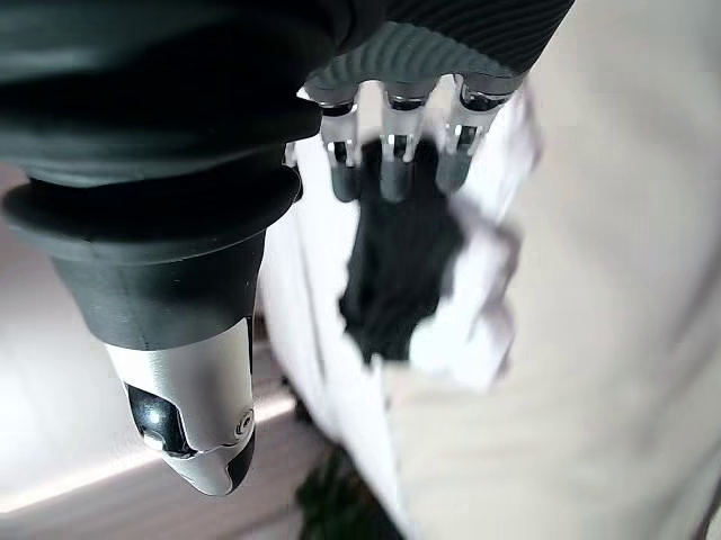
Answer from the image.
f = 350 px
Depth-wise, the surface at <179, 291> or the surface at <78, 124>: which comes first?
the surface at <78, 124>
Which is further off, the surface at <661, 449> or the surface at <294, 92>?
the surface at <661, 449>
What is the depth value of the surface at <265, 152>? Roughly is fine.
0.06 metres
If you stretched a string from the surface at <265, 152> straight to the surface at <294, 92>, how long would it be? Roughly is fine.
0.01 metres
What is the depth value of the surface at <647, 176>? Roughly is fine.
0.31 metres
What distance is the surface at <560, 366> from the camera at? Roughly is fine.
0.42 metres
